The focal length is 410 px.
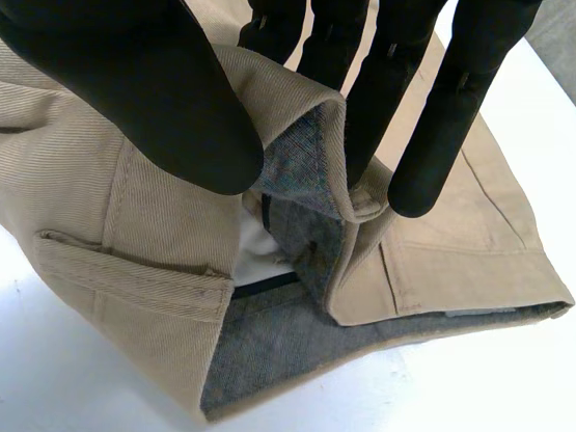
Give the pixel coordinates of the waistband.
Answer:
[308,111]

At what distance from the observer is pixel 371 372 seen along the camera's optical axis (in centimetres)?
20.6

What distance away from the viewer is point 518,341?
0.271 m

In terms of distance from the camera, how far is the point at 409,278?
0.246m

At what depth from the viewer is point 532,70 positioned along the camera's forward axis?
570 mm

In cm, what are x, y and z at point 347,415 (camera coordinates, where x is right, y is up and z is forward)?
(2.7, -9.2, 19.0)

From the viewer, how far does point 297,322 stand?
198 millimetres

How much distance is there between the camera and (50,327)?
150 mm

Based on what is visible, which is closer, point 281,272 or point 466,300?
point 281,272

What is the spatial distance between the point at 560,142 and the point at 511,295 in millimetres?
313

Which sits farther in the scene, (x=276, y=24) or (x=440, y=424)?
(x=440, y=424)

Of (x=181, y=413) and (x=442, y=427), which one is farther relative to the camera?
(x=442, y=427)

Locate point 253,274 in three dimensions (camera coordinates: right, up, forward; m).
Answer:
(-0.017, -0.029, 0.201)

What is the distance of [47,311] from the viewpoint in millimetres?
151

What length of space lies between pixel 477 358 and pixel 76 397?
21.5 centimetres

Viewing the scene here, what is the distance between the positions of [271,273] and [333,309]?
3.6 cm

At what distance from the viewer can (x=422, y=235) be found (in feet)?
0.883

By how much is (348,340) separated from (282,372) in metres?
0.040
